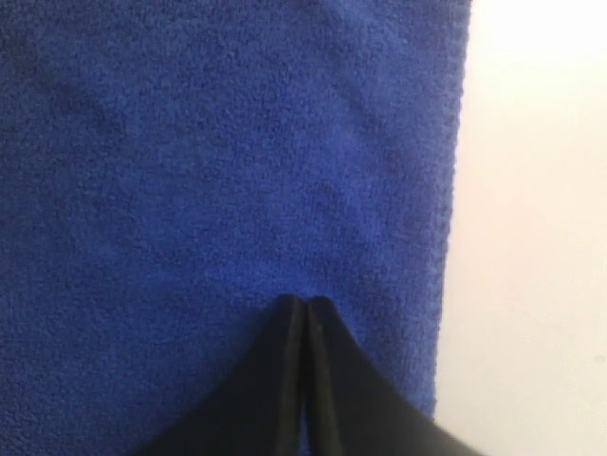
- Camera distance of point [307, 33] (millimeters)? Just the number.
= 126
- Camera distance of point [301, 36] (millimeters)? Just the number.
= 126
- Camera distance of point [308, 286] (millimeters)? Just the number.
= 123
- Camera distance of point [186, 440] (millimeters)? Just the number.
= 60
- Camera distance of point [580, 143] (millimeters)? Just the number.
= 128
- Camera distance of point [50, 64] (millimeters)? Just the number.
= 118
